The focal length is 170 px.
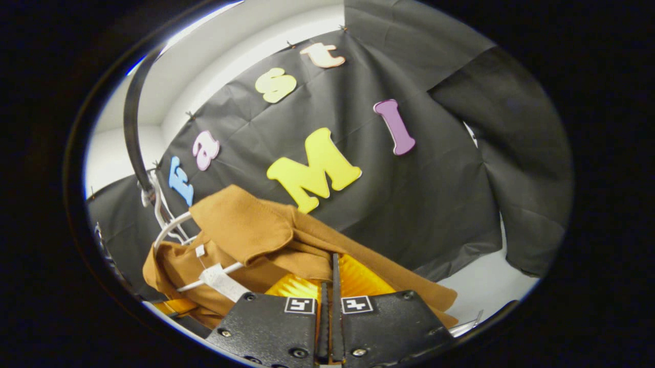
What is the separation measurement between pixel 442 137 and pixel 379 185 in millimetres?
444

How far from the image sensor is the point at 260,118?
0.69m

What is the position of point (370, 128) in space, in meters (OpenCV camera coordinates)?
(0.200, -0.360, 0.666)

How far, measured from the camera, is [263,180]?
0.77 metres

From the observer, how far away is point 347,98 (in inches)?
25.20

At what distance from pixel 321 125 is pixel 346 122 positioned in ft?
0.38

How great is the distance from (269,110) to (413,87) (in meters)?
0.72

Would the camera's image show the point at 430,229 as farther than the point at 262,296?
Yes

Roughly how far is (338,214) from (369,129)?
46.3cm

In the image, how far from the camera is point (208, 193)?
82.6 cm

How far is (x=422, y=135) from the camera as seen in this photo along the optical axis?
642 millimetres

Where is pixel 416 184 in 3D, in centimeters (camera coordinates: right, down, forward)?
(43.4, -8.1, 71.7)

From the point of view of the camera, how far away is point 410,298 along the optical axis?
2.53 inches

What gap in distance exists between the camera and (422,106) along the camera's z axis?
59.1 cm

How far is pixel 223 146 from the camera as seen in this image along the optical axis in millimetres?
743

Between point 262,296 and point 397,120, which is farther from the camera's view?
point 397,120

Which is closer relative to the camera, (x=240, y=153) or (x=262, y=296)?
(x=262, y=296)

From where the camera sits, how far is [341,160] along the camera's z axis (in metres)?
0.70

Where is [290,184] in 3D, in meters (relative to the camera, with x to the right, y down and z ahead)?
(-0.152, -0.077, 0.744)

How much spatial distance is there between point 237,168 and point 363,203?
2.118ft

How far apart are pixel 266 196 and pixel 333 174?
13.62 inches
